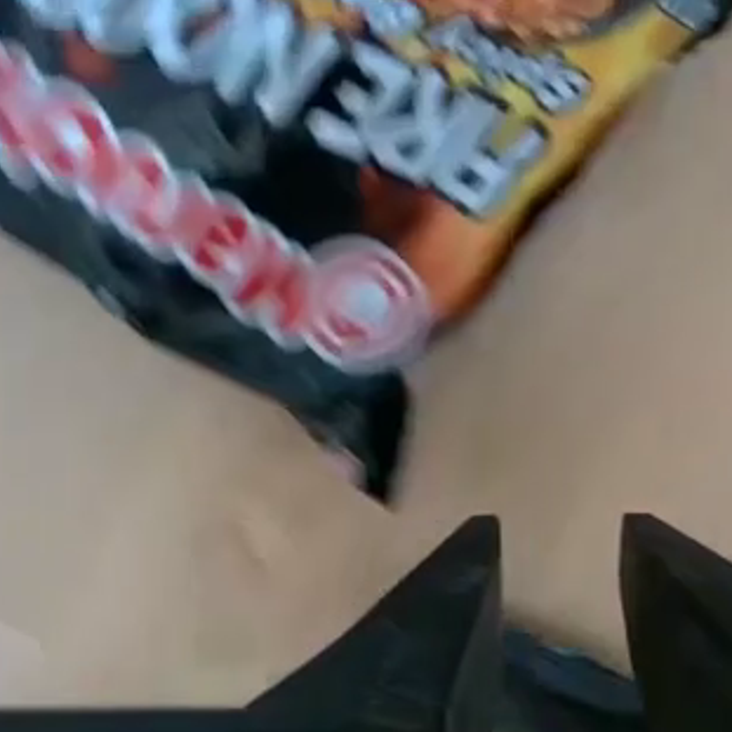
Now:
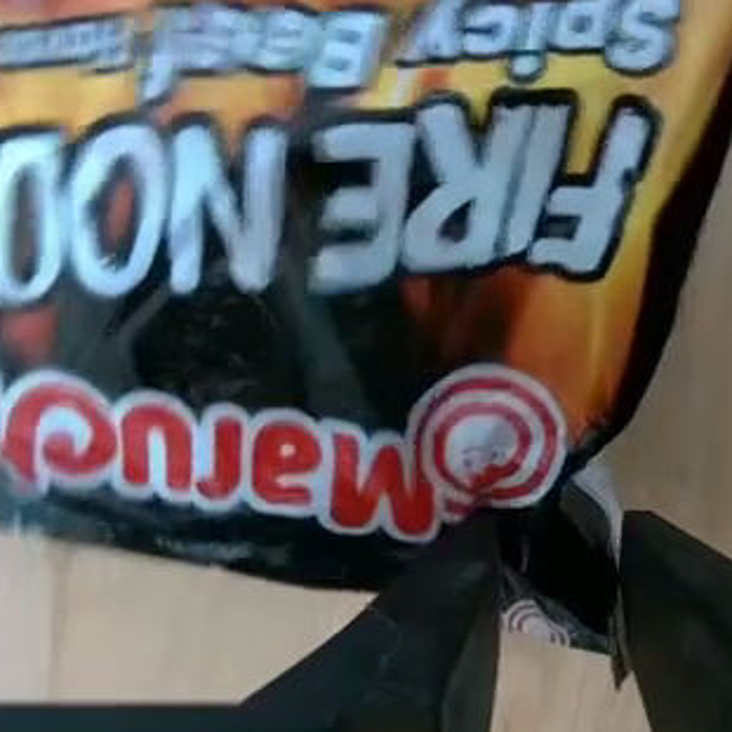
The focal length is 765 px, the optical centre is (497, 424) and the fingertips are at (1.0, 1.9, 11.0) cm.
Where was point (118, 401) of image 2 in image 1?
[125, 141]
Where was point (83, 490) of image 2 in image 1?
[62, 196]
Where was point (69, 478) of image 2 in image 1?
[56, 182]
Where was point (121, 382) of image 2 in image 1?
[132, 127]
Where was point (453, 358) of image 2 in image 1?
[369, 229]
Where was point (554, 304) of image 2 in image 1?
[446, 227]
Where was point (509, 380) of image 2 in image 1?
[400, 267]
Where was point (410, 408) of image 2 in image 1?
[323, 241]
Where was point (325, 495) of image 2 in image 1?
[237, 278]
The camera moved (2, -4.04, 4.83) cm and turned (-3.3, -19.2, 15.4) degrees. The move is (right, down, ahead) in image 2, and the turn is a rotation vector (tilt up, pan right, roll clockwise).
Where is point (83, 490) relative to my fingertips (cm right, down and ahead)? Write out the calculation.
Same point in image 1: (62, 196)
Lens distortion: small
With the camera's turn undone = (62, 196) rotated by (3.3, 19.2, -15.4) degrees = (307, 258)
Parallax in y = 258 − 490 = -232 px
Pixels from centre = 258 − 424 = -166 px
Depth = (focal length × move down − pixels from centre × move ahead) / parallax = (765 × (-4.04) − (-166) × 4.83) / (-232) = (-3090.6 − (-801.78)) / (-232) = -2288.82 / (-232) = 9.9 cm
Right of the camera = (x − centre x) × depth / focal length = (83 − 497) × 9.9 / 765 = -5.4 cm
Down from the camera = (y − centre y) × depth / focal length = (490 − 424) × 9.9 / 765 = 0.9 cm
Offset = (right, down, depth) − fingertips = (-5.4, 0.9, 9.9) − (1.0, 1.9, 11.0) = (-6.4, -1.0, -1.1) cm
Between the fingers? no
